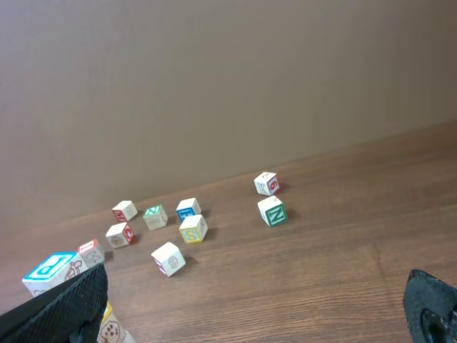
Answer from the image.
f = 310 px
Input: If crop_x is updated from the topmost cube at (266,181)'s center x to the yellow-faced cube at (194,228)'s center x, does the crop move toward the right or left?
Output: left
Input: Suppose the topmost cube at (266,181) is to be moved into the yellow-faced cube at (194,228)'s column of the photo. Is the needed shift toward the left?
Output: yes
